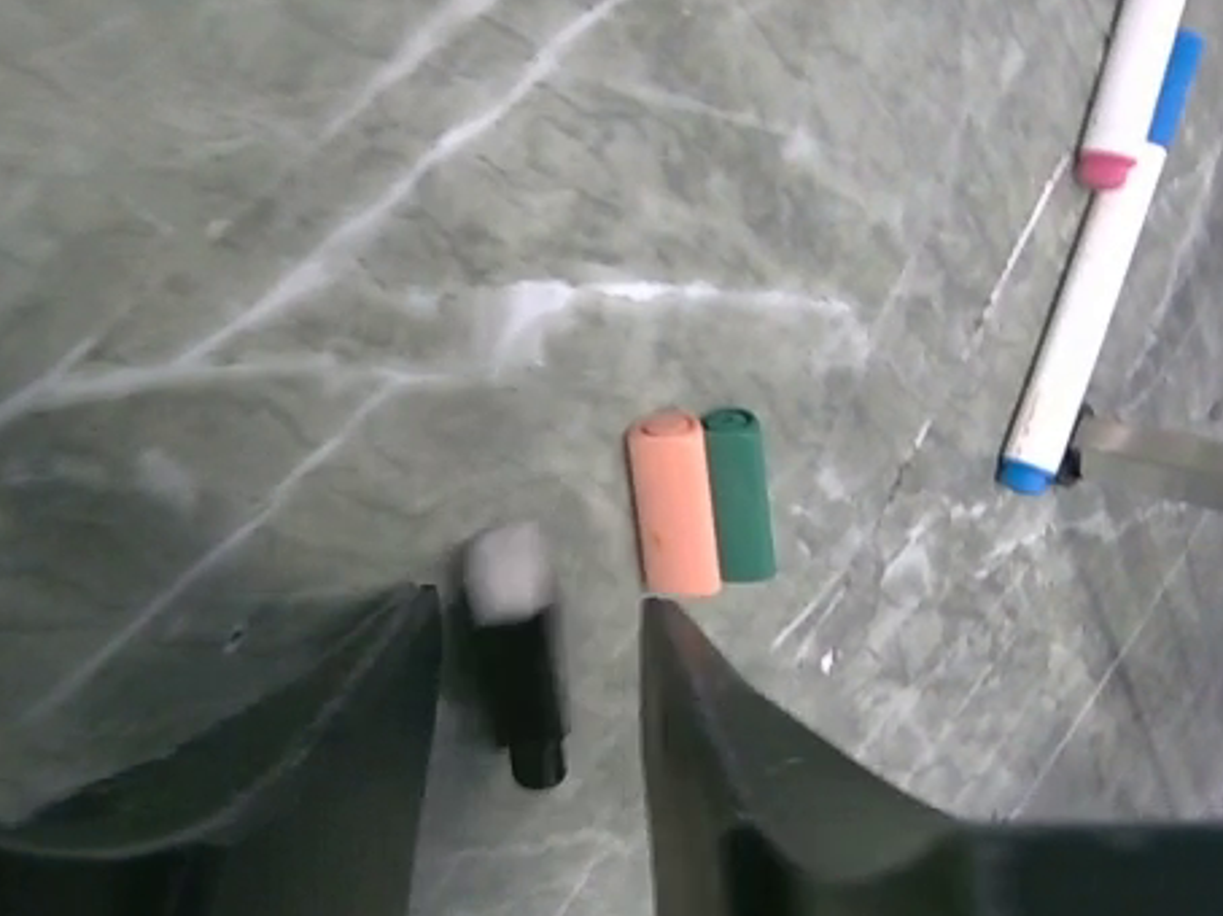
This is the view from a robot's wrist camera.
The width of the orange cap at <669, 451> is 12 millimetres.
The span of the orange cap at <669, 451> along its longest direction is 31 millimetres.
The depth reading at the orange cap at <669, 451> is 170 millimetres.
